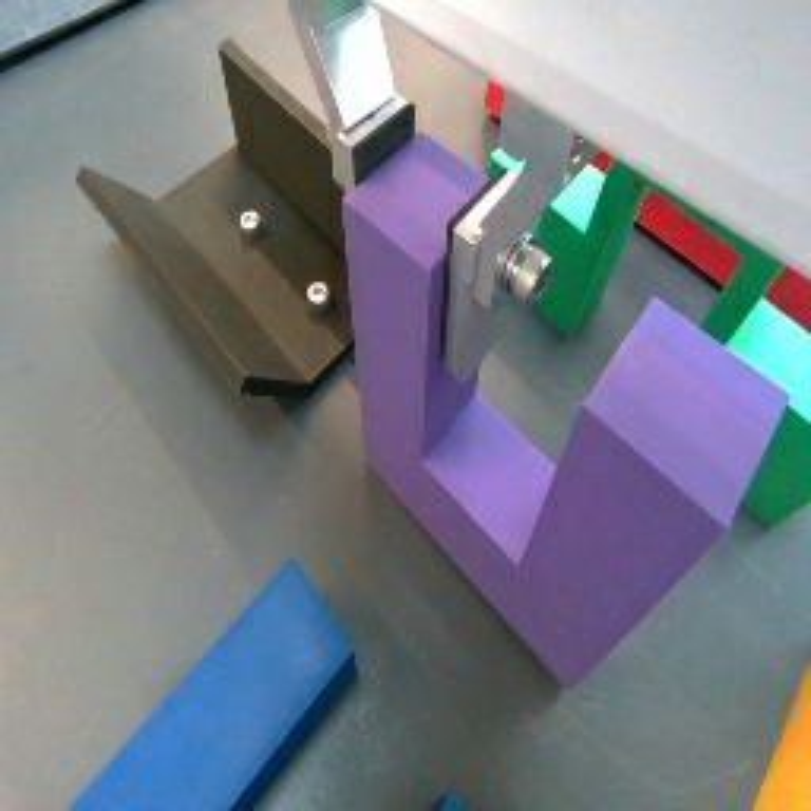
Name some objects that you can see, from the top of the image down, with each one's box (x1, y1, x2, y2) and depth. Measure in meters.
1. black metal bracket: [76, 41, 352, 396]; 0.239 m
2. red block: [485, 79, 507, 120]; 0.289 m
3. green block: [488, 149, 526, 181]; 0.216 m
4. green block: [535, 162, 646, 336]; 0.202 m
5. green block: [656, 187, 782, 342]; 0.159 m
6. red block: [767, 269, 811, 329]; 0.228 m
7. green block: [729, 301, 811, 526]; 0.182 m
8. blue block: [73, 561, 355, 811]; 0.136 m

